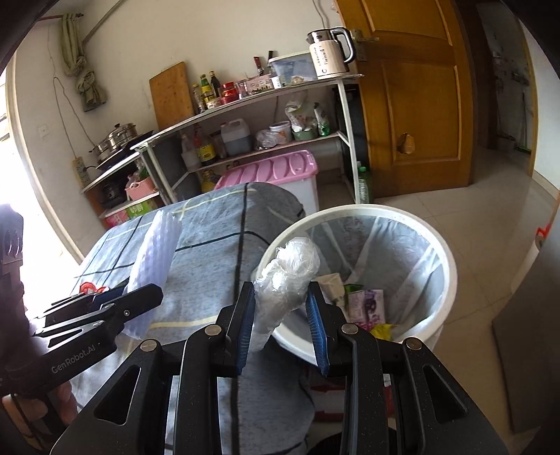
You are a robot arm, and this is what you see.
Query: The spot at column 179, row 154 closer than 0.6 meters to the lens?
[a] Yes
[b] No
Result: [b] No
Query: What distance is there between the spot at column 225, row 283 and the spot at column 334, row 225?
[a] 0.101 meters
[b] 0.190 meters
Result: [b] 0.190 meters
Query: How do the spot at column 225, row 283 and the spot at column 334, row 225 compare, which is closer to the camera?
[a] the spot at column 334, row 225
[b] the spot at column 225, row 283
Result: [b] the spot at column 225, row 283
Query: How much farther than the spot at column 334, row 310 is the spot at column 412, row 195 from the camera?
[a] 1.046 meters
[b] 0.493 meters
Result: [a] 1.046 meters
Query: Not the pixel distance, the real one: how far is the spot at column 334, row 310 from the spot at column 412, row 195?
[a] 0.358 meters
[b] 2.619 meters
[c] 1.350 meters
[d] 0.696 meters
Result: [c] 1.350 meters
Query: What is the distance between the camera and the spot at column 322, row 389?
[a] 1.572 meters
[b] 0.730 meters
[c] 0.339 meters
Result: [c] 0.339 meters
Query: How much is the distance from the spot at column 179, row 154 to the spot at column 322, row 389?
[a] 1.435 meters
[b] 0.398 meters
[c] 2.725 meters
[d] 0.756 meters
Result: [a] 1.435 meters
